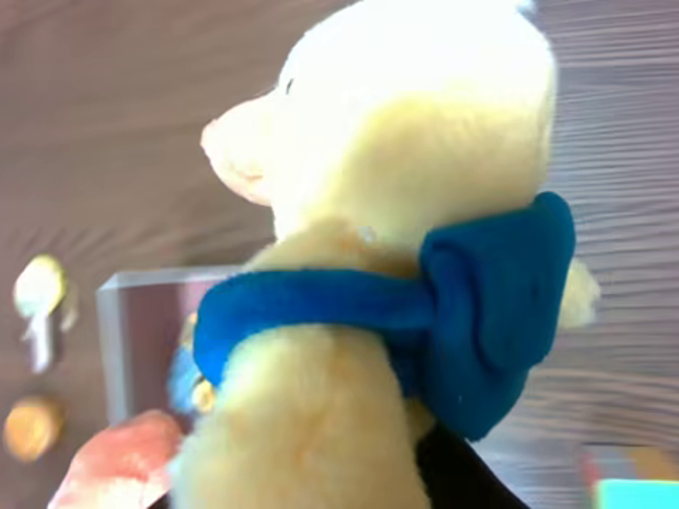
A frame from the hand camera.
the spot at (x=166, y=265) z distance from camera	0.423 m
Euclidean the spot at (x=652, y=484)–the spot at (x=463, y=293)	0.306 m
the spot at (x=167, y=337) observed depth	0.392 m
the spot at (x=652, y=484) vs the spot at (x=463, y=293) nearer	The spot at (x=463, y=293)
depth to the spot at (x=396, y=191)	0.072 m
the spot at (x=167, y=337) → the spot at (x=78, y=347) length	0.130 m
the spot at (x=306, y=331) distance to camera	0.061 m
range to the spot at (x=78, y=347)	0.453 m
